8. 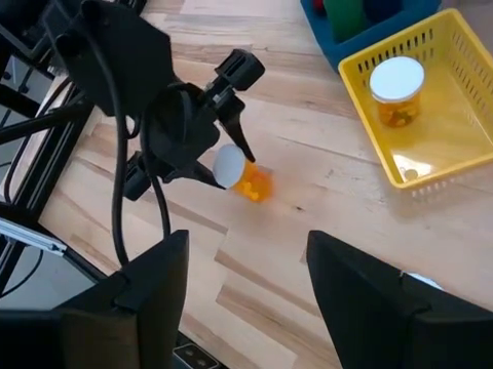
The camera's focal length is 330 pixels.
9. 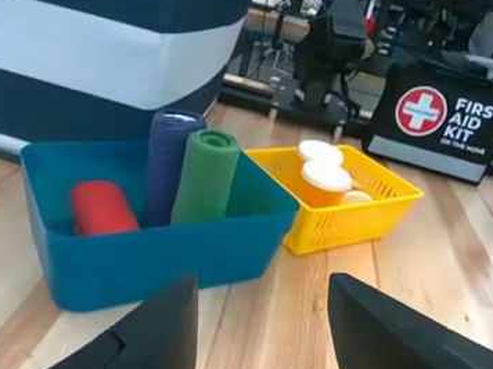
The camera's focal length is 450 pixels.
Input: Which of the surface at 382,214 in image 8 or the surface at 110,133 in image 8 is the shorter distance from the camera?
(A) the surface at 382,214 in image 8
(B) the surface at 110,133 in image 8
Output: A
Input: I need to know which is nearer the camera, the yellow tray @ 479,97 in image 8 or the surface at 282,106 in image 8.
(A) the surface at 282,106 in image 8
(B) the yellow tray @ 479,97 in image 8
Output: B
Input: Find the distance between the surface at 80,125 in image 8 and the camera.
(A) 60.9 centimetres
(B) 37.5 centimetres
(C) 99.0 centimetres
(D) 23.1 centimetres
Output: A
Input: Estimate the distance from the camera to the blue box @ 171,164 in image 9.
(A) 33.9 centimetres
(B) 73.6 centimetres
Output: A
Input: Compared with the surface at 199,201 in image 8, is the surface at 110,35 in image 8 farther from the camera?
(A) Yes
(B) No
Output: B
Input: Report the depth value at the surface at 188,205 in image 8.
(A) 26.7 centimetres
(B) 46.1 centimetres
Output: B
